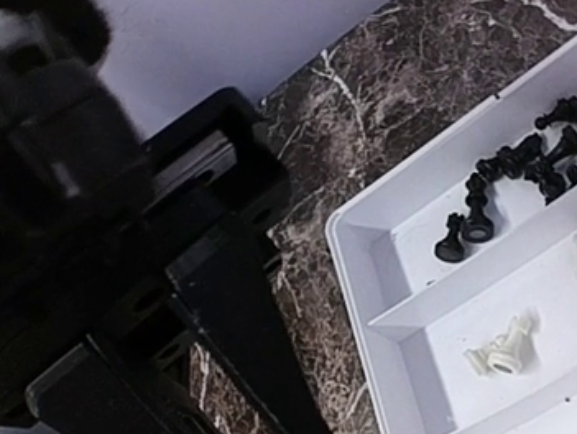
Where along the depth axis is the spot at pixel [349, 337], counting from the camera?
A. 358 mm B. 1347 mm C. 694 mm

A

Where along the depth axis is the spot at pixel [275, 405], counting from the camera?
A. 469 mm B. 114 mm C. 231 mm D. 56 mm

B

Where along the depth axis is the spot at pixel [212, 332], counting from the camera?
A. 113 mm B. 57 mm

A

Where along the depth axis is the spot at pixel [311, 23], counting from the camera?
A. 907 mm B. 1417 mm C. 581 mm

C

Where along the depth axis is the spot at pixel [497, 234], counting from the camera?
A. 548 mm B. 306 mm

B

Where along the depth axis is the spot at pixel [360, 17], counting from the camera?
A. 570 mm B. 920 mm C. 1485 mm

A

